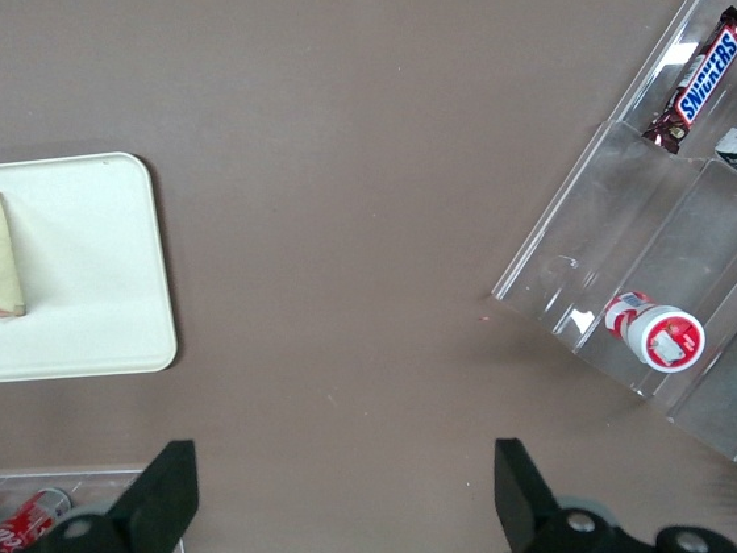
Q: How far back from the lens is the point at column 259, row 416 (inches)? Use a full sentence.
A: The depth of the point at column 259, row 416 is 25.5 inches.
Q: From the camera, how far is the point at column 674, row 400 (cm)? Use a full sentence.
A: The point at column 674, row 400 lies at roughly 57.8 centimeters from the camera.
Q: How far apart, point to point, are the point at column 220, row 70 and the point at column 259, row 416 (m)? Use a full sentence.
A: distance from the point at column 220, row 70 to the point at column 259, row 416 is roughly 0.405 meters
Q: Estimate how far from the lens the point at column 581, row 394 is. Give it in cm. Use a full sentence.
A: From the lens, the point at column 581, row 394 is about 60.6 centimeters away.
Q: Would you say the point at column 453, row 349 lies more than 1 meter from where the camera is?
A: no
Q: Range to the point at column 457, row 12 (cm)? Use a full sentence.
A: The camera is separated from the point at column 457, row 12 by 53.7 centimeters.
